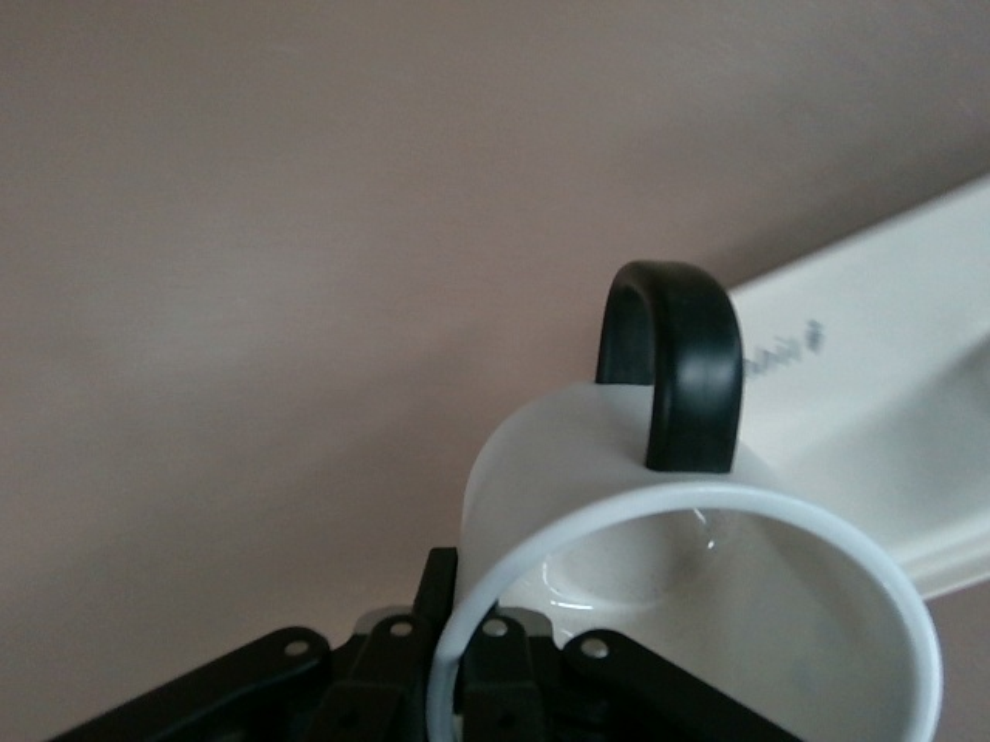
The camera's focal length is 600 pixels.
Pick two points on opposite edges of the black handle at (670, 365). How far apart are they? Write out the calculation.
Actual span ≈ 4.3 cm
Edge pixels: (660, 470), (681, 264)
Span in pixels = √((681 - 660)² + (470 - 264)²) = 207 px
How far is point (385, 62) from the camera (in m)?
0.298
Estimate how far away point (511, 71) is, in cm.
29.8
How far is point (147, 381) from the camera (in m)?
0.345
